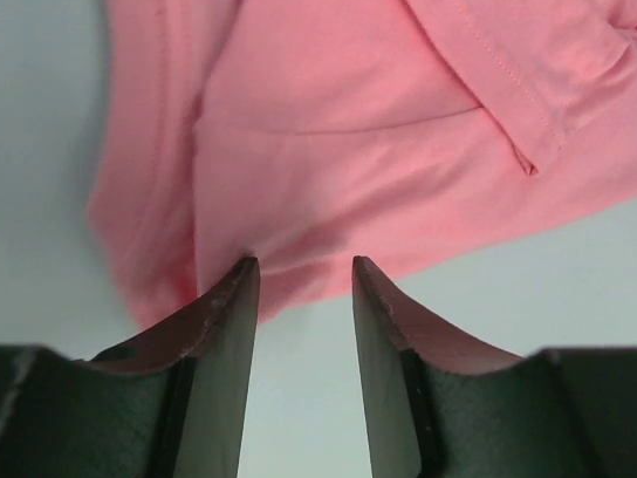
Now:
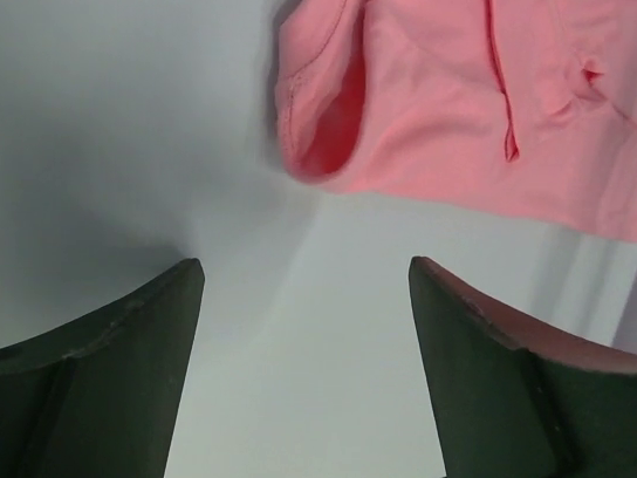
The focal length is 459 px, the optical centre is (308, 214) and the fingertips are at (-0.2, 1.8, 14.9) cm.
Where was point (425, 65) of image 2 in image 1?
[311, 155]
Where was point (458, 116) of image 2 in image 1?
[392, 185]
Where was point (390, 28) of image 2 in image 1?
[235, 142]
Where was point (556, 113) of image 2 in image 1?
[606, 74]
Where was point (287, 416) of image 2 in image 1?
out of view
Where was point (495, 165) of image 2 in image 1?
[505, 192]
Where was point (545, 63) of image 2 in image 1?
[559, 22]
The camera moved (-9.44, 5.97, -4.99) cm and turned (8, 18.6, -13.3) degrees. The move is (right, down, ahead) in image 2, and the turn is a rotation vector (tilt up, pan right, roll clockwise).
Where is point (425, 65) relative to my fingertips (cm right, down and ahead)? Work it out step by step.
Match in image 1: (311, 155)
Lens distortion: small
Corrected for the turn = (311, 155) rotated by (-8, -18.6, 13.3) degrees = (165, 203)
Parallax in x = 165 - 425 = -260 px
Pixels from centre = 165 - 308 = -143 px
Depth = (focal length · move right - pixels from centre · move ahead) / parallax = (459 · (-9.44) - (-143) · (-4.99)) / (-260) = (-4332.96 - 713.57) / (-260) = -5046.53 / (-260) = 19.4 cm
Right of the camera = (x - centre x) · depth / focal length = (425 - 308) · 19.4 / 459 = 4.9 cm
Down from the camera = (y - centre y) · depth / focal length = (65 - 214) · 19.4 / 459 = -6.3 cm
Offset = (right, down, depth) - fingertips = (4.9, -6.3, 19.4) - (-0.2, 1.8, 14.9) = (5.1, -8.1, 4.5) cm
Between the fingers? no
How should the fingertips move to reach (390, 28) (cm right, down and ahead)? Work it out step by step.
Match in image 1: (235, 142)
Lens distortion: small
Corrected for the turn = (235, 142) rotated by (-8, -18.6, 13.3) degrees = (85, 168)
Parallax in x = 85 - 390 = -305 px
Pixels from centre = 85 - 308 = -223 px
Depth = (focal length · move right - pixels from centre · move ahead) / parallax = (459 · (-9.44) - (-223) · (-4.99)) / (-305) = (-4332.96 - 1112.77) / (-305) = -5445.73 / (-305) = 17.9 cm
Right of the camera = (x - centre x) · depth / focal length = (390 - 308) · 17.9 / 459 = 3.2 cm
Down from the camera = (y - centre y) · depth / focal length = (28 - 214) · 17.9 / 459 = -7.3 cm
Offset = (right, down, depth) - fingertips = (3.2, -7.3, 17.9) - (-0.2, 1.8, 14.9) = (3.4, -9.1, 3.0) cm
Between the fingers? no
